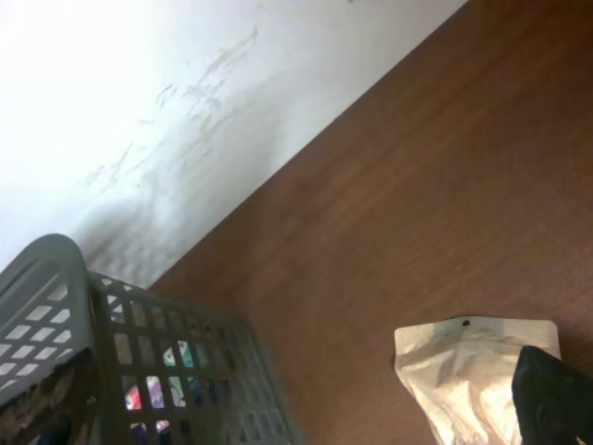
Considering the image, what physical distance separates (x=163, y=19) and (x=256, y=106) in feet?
0.486

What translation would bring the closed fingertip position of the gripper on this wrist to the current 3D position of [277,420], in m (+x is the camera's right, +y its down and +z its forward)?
(-0.024, 0.183, 0.345)

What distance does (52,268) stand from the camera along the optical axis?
1.082 feet

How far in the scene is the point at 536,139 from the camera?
0.410m

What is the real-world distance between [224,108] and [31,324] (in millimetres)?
301

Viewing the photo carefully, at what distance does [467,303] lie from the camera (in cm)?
40.1

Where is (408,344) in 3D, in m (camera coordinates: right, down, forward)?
(0.119, 0.129, 0.420)

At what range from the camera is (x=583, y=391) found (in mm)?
68

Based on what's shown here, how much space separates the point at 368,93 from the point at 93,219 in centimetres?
39.9

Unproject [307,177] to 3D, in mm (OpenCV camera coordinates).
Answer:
(15, -63, 562)

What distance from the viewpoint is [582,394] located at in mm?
68

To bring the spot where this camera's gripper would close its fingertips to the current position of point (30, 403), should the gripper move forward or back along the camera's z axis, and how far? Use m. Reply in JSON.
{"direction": "back", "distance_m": 0.022}

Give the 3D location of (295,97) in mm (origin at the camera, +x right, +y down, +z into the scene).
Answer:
(0, -159, 507)

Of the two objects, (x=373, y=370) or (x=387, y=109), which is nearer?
(x=373, y=370)

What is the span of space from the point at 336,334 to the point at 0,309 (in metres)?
0.329

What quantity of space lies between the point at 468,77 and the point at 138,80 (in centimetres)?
37.3

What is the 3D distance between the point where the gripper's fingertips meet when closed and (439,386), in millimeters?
313

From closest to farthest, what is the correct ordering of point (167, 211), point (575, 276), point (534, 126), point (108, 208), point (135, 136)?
point (575, 276)
point (534, 126)
point (135, 136)
point (108, 208)
point (167, 211)

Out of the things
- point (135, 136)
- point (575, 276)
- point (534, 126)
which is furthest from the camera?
point (135, 136)

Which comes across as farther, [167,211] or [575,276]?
[167,211]

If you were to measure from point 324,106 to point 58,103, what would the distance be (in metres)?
0.308

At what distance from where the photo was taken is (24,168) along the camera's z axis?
43.0cm

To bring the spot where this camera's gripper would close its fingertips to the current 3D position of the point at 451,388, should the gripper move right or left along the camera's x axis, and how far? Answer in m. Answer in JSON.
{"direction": "right", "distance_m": 0.133}

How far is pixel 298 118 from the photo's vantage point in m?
0.535

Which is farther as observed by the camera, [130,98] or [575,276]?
[130,98]

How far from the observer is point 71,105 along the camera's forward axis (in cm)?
39.9

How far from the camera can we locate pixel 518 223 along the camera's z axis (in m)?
0.397
